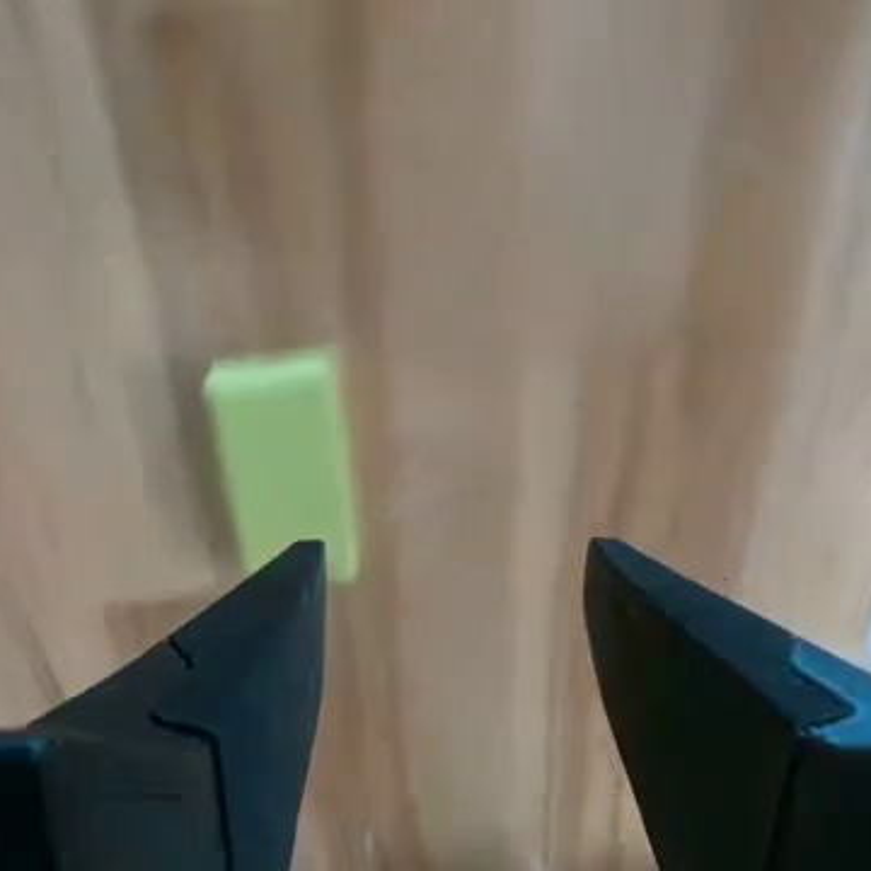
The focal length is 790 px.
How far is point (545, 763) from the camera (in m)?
0.29
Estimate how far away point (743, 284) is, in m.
0.21
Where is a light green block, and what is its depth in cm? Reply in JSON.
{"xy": [269, 395], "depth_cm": 18.3}
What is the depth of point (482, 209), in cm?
18.4
